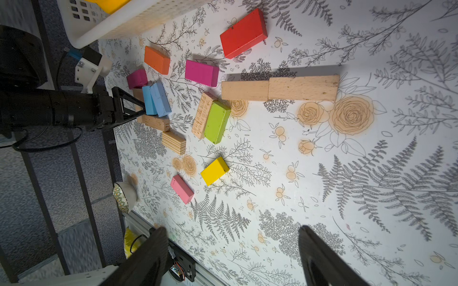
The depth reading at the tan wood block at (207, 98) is 263 mm.
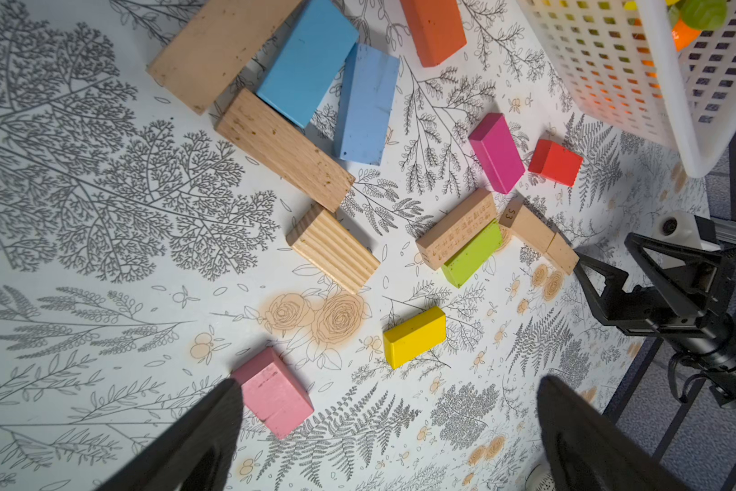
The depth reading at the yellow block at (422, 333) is 260 mm.
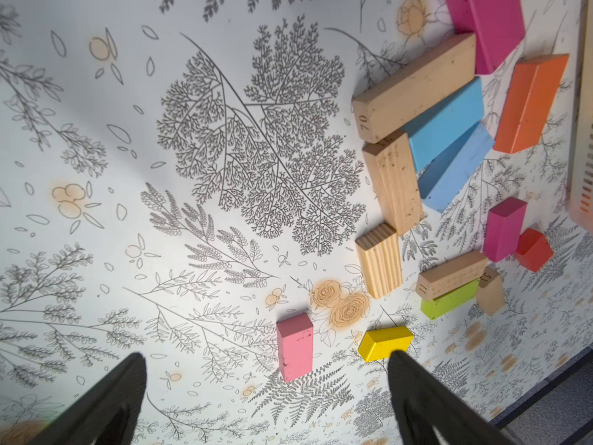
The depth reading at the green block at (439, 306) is 264 mm.
